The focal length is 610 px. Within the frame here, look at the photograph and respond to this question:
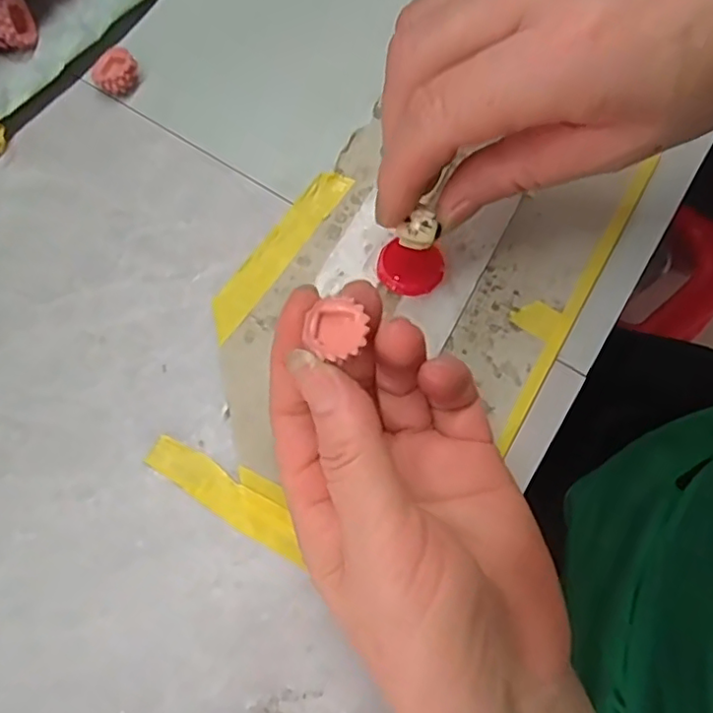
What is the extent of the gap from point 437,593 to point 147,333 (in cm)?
15.5

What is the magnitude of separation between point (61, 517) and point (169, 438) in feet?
0.15

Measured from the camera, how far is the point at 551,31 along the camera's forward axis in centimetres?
15.7

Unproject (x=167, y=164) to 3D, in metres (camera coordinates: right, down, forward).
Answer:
(-0.084, -0.085, 0.270)

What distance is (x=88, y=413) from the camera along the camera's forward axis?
0.769ft

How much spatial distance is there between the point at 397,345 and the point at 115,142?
0.18 meters

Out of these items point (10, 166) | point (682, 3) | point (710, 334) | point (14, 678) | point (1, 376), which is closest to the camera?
point (682, 3)

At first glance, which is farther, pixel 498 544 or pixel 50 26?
pixel 50 26

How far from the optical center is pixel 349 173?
26.9 centimetres

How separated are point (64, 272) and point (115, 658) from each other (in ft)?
0.50

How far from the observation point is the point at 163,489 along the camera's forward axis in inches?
8.93

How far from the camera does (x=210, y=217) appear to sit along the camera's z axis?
0.26m

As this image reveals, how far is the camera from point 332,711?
0.21 metres

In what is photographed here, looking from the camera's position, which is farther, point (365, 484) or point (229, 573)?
point (229, 573)

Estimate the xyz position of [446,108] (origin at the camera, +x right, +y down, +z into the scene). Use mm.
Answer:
(25, -69, 169)

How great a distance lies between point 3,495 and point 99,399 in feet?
0.16

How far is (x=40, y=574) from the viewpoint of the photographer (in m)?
0.22

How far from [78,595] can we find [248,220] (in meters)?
0.16

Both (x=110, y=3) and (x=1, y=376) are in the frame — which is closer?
(x=1, y=376)

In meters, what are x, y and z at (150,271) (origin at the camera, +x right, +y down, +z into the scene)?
(-0.086, -0.036, 0.254)

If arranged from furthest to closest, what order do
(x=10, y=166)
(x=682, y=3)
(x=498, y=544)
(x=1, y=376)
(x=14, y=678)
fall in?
1. (x=10, y=166)
2. (x=1, y=376)
3. (x=14, y=678)
4. (x=498, y=544)
5. (x=682, y=3)

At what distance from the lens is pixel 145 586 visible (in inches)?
8.61

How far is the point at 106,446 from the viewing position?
0.23 meters
